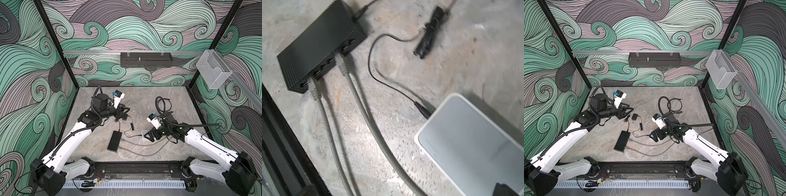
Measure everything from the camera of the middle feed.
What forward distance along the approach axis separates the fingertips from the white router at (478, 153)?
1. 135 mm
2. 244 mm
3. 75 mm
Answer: 3
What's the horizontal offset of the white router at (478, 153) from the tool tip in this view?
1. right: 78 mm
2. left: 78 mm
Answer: 1
